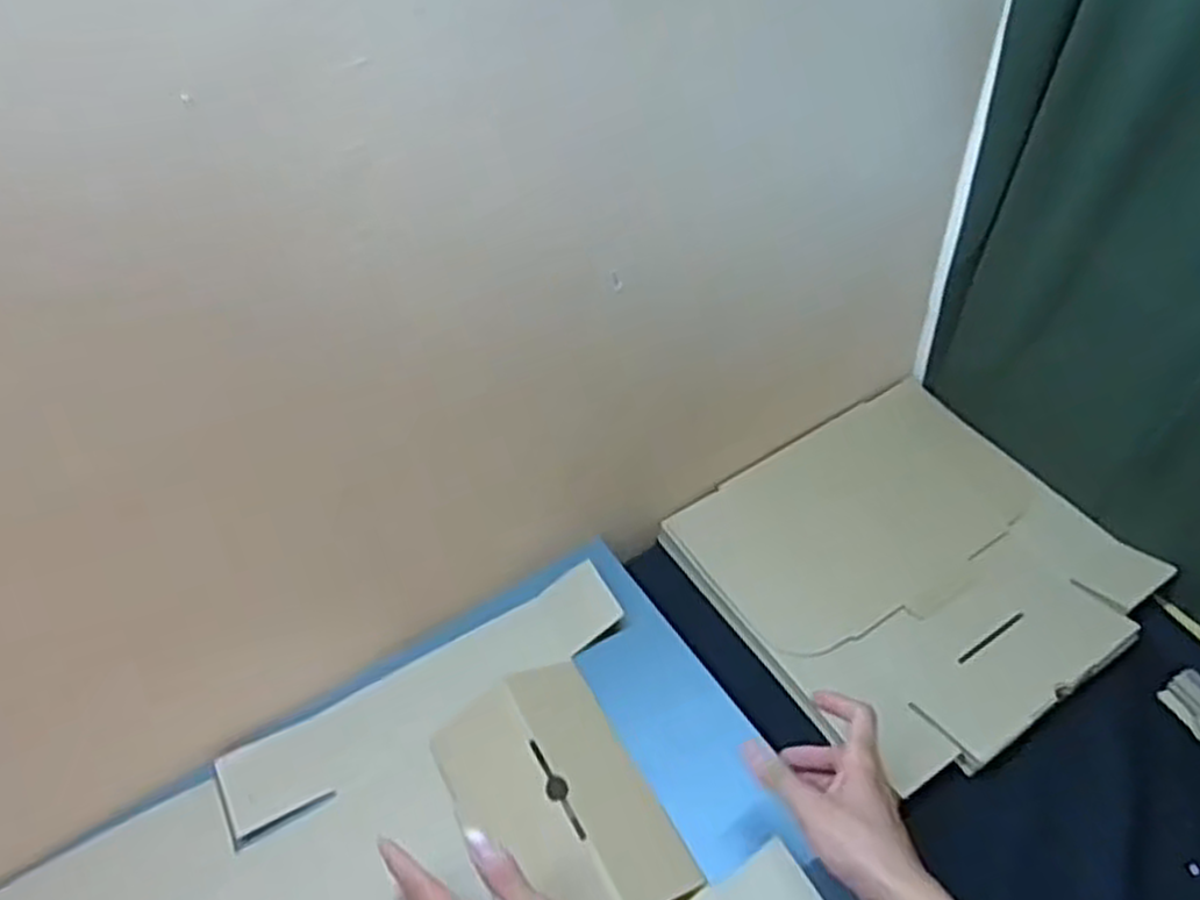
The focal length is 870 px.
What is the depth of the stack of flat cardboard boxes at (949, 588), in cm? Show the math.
Endpoints: (805, 433), (1045, 713)
True size ≈ 35.3 cm
Size in the image = √((1045 - 805)² + (713 - 433)²) = 369 px
Depth = focal length × true size / size in the image = 870 × 35.3 / 369 = 83.2 cm
